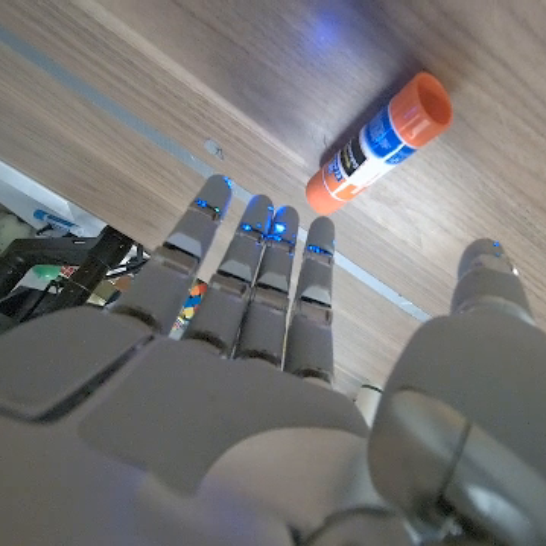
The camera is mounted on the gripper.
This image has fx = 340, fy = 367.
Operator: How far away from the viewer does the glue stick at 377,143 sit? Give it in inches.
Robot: 7 in from the camera.
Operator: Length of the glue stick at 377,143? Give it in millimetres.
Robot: Around 104 mm, longest side.
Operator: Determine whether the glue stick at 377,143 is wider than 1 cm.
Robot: Yes.
